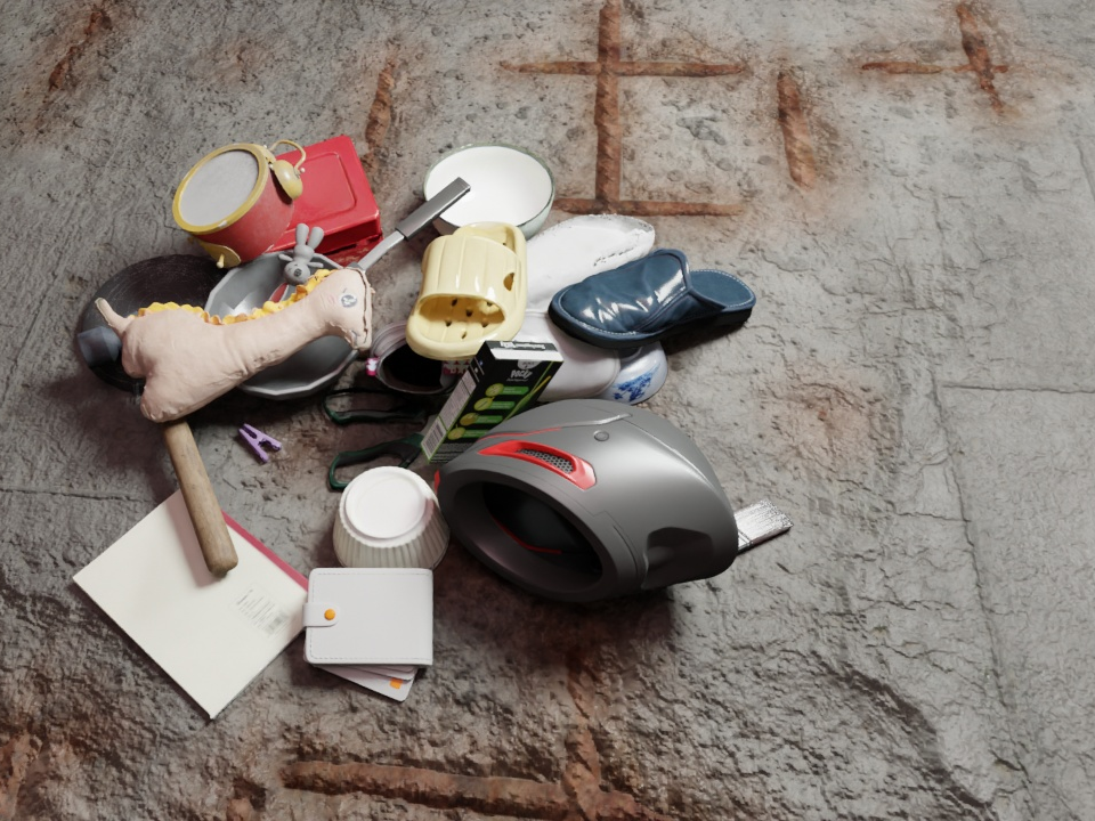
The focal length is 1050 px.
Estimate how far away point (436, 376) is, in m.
1.008
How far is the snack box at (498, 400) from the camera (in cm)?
100.9
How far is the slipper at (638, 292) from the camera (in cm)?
109.1
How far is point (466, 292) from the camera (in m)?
1.010
